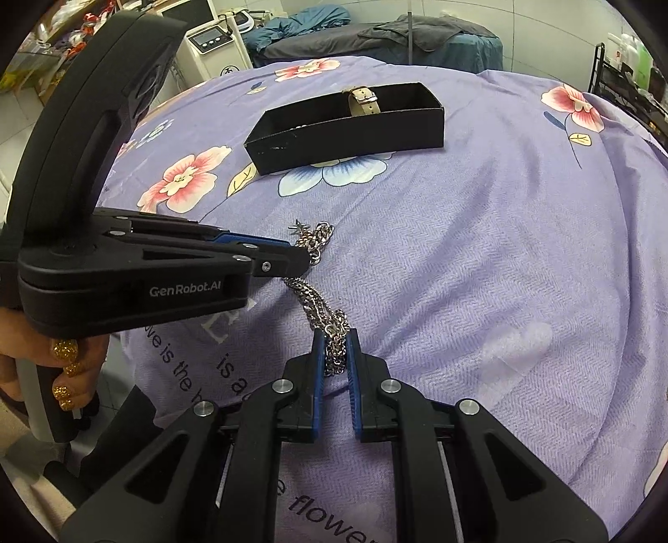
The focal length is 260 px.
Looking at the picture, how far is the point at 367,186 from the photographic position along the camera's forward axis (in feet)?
0.65

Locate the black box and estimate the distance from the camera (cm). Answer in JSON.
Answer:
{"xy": [346, 129], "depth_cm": 20.9}

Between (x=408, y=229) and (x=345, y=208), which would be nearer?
(x=408, y=229)

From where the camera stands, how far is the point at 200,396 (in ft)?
0.43

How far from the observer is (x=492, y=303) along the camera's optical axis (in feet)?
0.38

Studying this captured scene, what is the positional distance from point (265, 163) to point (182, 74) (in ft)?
5.04

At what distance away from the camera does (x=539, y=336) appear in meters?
0.09

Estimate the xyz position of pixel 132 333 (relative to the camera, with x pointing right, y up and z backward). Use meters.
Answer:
(-0.172, -0.055, -0.166)

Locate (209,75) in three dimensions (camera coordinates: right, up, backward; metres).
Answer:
(-0.690, 1.085, -1.003)

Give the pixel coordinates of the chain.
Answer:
[329, 317]

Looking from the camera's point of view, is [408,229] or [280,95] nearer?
[408,229]

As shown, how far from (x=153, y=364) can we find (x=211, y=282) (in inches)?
5.46

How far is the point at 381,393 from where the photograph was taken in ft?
0.25

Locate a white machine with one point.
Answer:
[213, 45]

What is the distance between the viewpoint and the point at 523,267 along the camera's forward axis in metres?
0.12

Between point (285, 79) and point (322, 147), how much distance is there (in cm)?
41.0

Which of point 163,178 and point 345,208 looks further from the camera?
point 163,178

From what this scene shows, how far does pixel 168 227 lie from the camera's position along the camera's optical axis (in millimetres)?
120

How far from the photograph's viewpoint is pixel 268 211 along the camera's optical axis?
208mm

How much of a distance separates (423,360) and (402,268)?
0.179 feet
